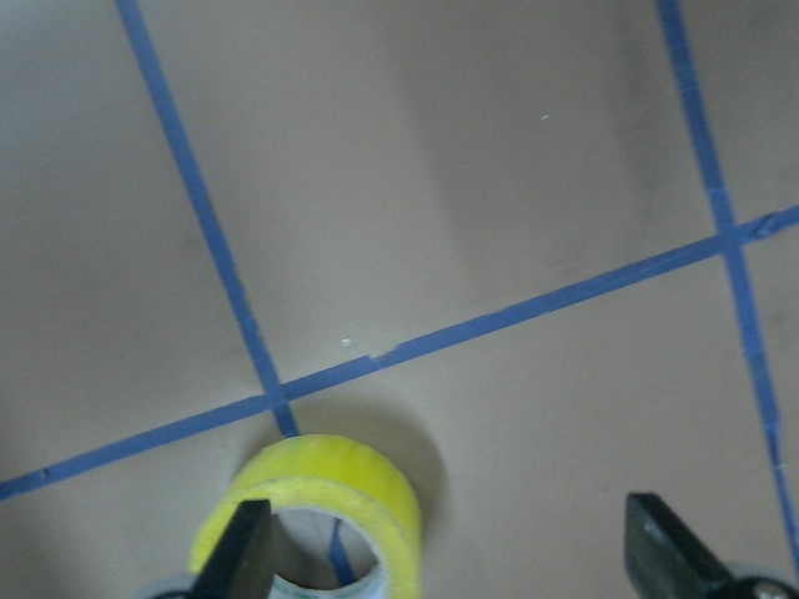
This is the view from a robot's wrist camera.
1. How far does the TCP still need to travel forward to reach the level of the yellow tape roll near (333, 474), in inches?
Roughly 4.4 inches.
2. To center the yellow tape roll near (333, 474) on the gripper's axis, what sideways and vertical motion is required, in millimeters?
Move the gripper 45 millimeters to the left and 35 millimeters down.
